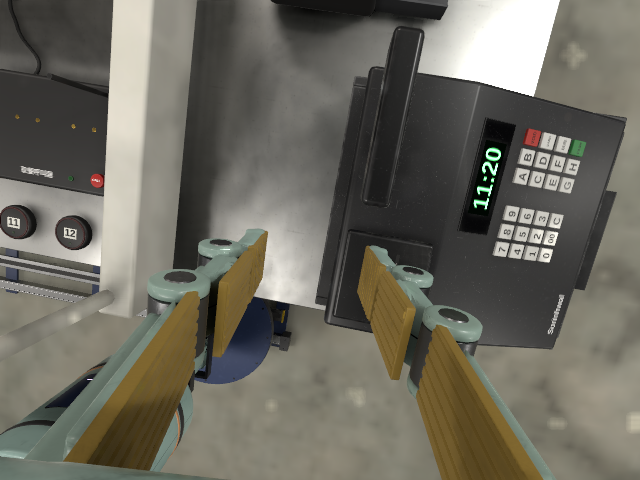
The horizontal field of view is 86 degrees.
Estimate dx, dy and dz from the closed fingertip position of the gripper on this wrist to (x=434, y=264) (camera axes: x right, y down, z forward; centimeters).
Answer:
(15.1, 1.1, 24.4)

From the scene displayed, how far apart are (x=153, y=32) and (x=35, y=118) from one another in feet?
1.177

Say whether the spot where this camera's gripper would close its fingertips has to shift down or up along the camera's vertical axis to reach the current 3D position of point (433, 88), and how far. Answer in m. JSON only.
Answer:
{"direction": "up", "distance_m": 0.198}

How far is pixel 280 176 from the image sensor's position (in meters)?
0.641

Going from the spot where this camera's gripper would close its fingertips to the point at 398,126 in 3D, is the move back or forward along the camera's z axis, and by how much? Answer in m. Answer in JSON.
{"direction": "forward", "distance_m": 0.114}

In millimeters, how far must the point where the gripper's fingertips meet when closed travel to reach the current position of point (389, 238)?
250

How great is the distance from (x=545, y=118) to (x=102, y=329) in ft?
6.394

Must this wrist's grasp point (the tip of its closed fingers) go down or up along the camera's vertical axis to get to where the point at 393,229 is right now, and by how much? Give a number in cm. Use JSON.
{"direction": "up", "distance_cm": 3.3}

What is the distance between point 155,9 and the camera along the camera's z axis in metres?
0.445

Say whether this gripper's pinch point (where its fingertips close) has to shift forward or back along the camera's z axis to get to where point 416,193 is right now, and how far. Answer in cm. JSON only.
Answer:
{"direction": "forward", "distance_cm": 23.0}

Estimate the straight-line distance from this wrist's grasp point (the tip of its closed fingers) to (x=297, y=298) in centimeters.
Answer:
49.1

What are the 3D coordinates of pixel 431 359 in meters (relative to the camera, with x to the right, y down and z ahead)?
(0.039, 0.042, 0.120)

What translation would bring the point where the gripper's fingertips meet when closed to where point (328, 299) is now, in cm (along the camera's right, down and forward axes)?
(1.5, 6.1, 26.9)

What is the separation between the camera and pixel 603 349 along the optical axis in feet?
4.897

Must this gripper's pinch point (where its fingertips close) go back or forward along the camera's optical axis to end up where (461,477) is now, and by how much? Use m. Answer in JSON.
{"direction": "back", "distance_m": 0.113}

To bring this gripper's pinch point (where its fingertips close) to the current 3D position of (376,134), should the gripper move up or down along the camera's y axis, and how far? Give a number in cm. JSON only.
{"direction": "up", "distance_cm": 11.7}

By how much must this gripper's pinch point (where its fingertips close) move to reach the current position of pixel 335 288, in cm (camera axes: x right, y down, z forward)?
(2.4, 4.5, 26.2)

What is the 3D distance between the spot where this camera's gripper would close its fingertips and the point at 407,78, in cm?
21.1

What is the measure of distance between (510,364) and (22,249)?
5.804ft

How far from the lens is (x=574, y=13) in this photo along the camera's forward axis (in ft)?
4.210
